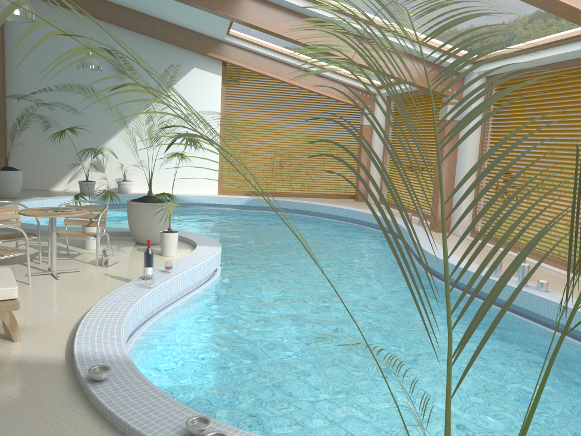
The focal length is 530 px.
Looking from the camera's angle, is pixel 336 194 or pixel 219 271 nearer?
pixel 219 271

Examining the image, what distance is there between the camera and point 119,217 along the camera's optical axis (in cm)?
1180

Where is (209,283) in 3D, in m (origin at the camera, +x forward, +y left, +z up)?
(6.87, 1.05, -0.85)

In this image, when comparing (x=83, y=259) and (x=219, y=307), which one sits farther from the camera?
(x=83, y=259)

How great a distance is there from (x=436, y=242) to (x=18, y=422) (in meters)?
7.59

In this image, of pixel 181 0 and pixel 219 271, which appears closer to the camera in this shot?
pixel 219 271

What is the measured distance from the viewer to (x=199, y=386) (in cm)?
404

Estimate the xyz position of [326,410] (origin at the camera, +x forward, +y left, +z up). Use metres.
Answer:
(3.79, -0.26, -1.38)

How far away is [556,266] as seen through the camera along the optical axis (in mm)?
7741

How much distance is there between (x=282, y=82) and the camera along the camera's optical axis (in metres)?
15.1

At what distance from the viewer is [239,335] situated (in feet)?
16.8

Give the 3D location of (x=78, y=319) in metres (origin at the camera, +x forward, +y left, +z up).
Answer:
(4.61, 1.84, -0.88)

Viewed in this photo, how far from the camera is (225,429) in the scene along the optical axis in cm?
285

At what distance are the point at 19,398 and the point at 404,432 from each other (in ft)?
8.05

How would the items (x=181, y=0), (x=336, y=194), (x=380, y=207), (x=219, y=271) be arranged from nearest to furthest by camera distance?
(x=380, y=207)
(x=219, y=271)
(x=181, y=0)
(x=336, y=194)

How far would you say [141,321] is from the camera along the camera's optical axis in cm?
533

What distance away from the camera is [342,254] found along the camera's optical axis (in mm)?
9137

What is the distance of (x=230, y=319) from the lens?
5.58 meters

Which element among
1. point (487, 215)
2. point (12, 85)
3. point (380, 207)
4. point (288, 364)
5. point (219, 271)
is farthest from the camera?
point (487, 215)

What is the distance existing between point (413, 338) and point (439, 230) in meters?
5.46

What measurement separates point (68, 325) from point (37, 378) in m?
1.00

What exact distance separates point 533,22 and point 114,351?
17030 millimetres

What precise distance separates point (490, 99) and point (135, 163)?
13.9m
